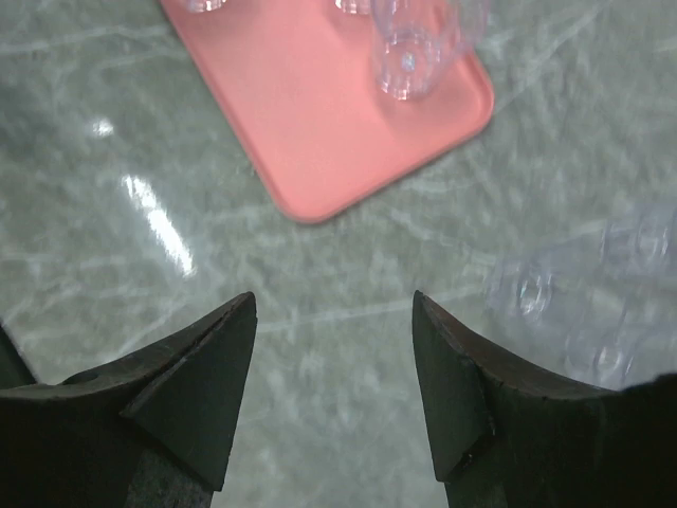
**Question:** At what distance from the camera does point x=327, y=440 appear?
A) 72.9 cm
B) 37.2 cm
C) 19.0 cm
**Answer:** B

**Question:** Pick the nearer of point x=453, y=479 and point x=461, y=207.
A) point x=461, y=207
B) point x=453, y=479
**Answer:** B

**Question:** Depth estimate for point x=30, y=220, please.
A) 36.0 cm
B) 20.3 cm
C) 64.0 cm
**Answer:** A

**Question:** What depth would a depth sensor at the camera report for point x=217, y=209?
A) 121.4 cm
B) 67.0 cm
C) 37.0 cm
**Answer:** C

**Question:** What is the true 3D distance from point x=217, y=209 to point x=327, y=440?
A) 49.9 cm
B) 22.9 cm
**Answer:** B

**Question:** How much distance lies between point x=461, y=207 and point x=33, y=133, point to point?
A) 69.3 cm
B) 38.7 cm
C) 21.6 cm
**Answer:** B

